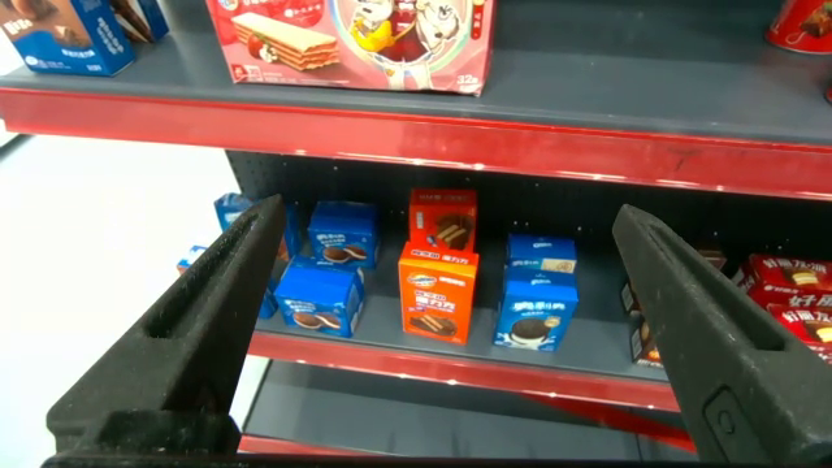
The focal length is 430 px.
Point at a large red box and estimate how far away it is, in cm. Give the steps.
Position in the image: (371, 44)
Opposite edges: (222, 47), (489, 47)
Span in the image = 489 - 222 = 267 px
True span ~ 22.5 cm
Distance from the camera = focal length * true span / span in the image = 430 * 22.5 / 267 = 36.2 cm
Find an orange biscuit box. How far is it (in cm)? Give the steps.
Position in the image: (437, 272)
Opposite edges: (401, 288), (473, 298)
Span in the image = sqrt((473 - 401)**2 + (298 - 288)**2) = 73 px
True span ~ 10.2 cm
Distance from the camera = focal length * true span / span in the image = 430 * 10.2 / 73 = 60.1 cm
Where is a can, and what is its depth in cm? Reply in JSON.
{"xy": [798, 33], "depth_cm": 42.0}
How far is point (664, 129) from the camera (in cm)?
33.6
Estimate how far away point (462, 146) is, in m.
0.356
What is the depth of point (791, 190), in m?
0.349
